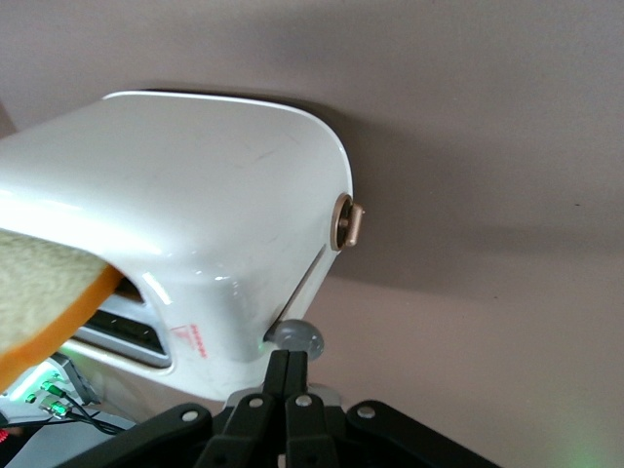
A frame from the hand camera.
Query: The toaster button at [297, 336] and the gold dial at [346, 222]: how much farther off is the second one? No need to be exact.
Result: 8 cm
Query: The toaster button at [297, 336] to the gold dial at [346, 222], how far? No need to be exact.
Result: 10 cm
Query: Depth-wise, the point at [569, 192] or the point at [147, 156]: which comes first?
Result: the point at [147, 156]
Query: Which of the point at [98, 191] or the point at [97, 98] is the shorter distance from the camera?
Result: the point at [98, 191]
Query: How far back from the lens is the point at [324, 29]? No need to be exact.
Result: 23 cm
